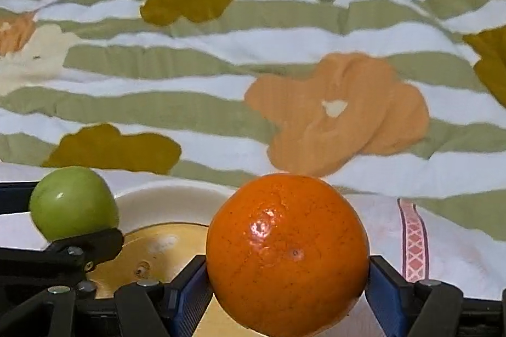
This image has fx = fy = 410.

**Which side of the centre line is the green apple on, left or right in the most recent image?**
left

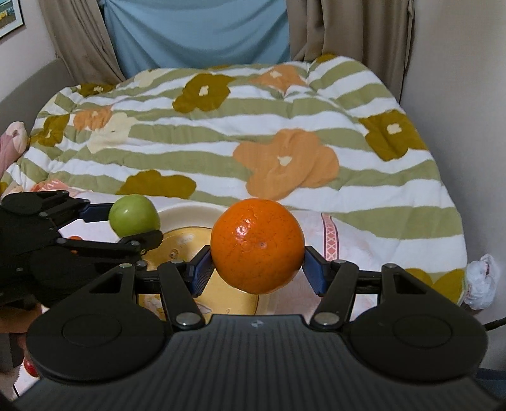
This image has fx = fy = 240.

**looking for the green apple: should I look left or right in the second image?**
left

